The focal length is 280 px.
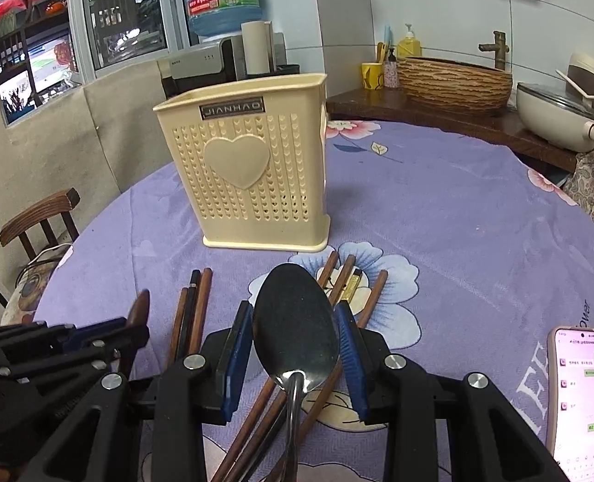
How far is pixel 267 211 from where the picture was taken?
10.02 inches

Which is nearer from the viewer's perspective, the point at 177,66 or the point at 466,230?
the point at 466,230

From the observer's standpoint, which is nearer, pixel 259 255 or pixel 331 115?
pixel 259 255

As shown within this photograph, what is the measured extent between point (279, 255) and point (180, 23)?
3.648ft

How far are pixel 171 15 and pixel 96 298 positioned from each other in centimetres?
110.3

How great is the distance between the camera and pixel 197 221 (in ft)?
1.09

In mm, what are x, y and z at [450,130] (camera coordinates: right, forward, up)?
(393, 608, 279)

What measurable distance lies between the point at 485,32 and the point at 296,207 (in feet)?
3.58

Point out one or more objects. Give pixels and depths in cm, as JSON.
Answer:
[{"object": "holder", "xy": [247, 173], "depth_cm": 22.6}]

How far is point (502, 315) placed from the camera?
178 mm

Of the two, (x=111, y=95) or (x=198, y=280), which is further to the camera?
(x=111, y=95)

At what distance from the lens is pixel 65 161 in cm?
67.4

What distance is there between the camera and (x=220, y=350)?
0.09 meters

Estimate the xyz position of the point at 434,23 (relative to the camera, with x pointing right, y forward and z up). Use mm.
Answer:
(538, 753, 835)

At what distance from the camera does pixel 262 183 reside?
9.22 inches

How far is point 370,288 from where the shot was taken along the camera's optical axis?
0.23 m

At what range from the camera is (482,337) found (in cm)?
16.8

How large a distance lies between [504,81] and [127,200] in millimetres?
924
